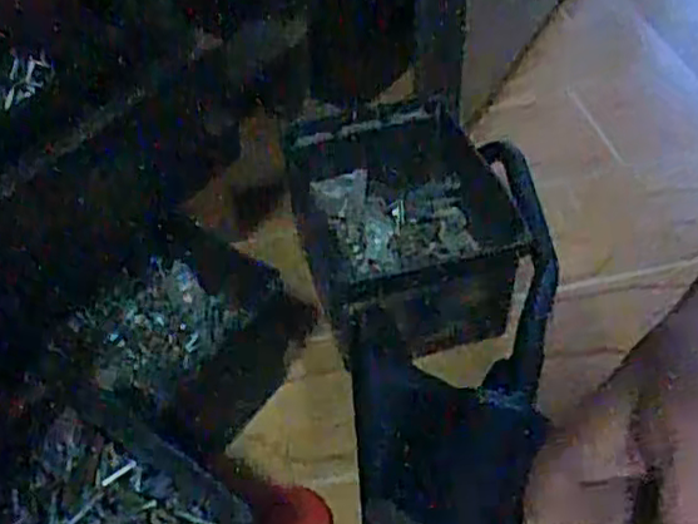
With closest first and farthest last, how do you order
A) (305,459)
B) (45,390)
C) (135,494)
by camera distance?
(135,494) < (45,390) < (305,459)

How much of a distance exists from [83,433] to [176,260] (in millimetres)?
170

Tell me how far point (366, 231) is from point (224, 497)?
0.293 m

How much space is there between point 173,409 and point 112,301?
0.108 m

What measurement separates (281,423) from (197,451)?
0.251ft

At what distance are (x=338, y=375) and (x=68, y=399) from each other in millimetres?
242

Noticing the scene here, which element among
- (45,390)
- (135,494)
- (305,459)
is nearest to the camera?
(135,494)

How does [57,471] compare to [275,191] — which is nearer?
[57,471]

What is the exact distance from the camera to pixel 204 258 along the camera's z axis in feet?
2.272

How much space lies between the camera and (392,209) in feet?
2.599

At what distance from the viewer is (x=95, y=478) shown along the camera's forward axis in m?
0.571

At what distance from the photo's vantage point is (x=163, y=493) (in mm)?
566

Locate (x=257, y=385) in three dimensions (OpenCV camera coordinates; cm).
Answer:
(-8.4, 11.3, 73.3)

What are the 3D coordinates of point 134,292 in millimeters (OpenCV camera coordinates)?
(-187, 27, 689)

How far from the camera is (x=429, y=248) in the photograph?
772mm

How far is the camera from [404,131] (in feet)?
2.374

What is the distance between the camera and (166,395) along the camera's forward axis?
2.286 feet

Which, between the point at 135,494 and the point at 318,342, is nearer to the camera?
the point at 135,494

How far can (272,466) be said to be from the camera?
674 millimetres

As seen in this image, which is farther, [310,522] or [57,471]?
[310,522]

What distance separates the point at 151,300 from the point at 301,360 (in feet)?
0.500

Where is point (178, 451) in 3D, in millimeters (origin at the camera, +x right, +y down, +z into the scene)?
(-142, 157, 663)

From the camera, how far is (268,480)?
0.665 meters
